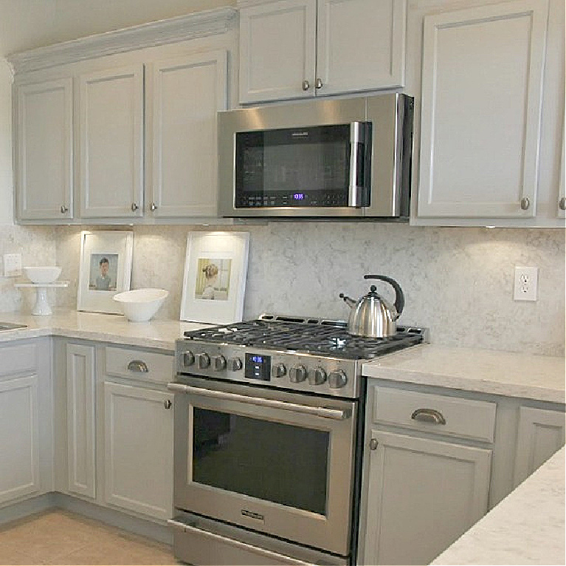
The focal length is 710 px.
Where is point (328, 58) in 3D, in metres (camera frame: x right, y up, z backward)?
(0.18, 0.89, -2.82)

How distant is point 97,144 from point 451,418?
2.32 metres

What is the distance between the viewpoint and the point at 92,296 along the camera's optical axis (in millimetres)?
4031

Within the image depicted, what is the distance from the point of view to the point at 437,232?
117 inches

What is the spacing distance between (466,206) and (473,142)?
0.74 feet

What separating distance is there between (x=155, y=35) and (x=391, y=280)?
64.7 inches

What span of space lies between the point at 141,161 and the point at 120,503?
161 centimetres

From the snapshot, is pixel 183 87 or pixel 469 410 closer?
pixel 469 410

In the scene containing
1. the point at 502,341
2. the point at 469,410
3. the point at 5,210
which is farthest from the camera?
the point at 5,210

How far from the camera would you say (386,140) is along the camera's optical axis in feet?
8.75

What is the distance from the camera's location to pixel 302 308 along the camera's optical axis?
11.0ft

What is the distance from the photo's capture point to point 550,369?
2457 millimetres

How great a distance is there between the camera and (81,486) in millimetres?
3367

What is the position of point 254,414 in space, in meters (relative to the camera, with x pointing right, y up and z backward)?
(-0.11, -0.50, -2.69)

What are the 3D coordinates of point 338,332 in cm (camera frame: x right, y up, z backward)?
(24, -21, -302)

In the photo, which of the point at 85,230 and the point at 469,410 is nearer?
the point at 469,410

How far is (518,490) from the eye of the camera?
128 cm

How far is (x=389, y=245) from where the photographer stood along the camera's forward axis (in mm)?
3092

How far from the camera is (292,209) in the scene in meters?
2.89

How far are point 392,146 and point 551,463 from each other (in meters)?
1.49

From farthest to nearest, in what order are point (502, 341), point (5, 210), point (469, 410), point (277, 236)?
point (5, 210) → point (277, 236) → point (502, 341) → point (469, 410)

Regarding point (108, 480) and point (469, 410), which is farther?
point (108, 480)

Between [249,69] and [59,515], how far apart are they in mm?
2303
